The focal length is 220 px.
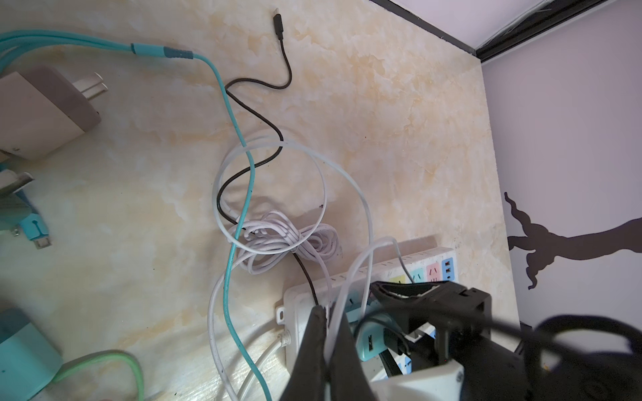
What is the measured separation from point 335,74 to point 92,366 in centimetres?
34.6

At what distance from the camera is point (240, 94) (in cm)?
22.8

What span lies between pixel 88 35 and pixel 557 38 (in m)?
0.846

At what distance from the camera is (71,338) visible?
0.149 meters

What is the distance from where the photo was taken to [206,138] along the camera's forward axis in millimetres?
206

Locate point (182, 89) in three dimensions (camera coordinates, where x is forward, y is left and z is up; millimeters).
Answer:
(199, 126, 84)

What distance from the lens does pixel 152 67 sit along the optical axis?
18.7 centimetres

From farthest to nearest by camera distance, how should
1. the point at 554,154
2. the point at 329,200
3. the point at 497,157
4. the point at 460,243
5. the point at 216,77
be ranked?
the point at 497,157
the point at 554,154
the point at 460,243
the point at 329,200
the point at 216,77

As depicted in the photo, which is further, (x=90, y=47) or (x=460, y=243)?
(x=460, y=243)

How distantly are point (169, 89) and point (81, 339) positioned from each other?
0.183 metres

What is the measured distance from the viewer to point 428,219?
0.394 m

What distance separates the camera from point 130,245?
0.557ft

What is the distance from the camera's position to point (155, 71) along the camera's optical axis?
0.189 m

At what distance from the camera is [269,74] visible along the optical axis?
0.248 meters

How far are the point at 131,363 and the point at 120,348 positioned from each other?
0.013m

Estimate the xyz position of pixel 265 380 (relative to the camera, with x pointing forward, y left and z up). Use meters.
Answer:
(0.217, 0.057, -0.171)

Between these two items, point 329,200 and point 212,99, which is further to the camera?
point 329,200

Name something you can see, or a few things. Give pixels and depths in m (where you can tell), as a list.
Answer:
- beige charger (37,111)
- white cable (354,269)
- plug (369,342): 0.199 m
